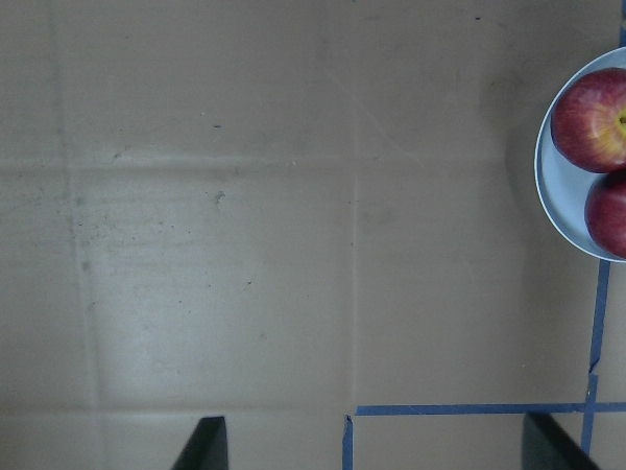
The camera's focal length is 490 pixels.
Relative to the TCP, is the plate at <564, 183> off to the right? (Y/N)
Y

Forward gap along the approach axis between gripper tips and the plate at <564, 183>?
0.281 meters in the pointing direction.

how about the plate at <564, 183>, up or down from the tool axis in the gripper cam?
Looks like up.

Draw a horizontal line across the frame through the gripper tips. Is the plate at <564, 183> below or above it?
In the frame, the plate at <564, 183> is above the gripper tips.

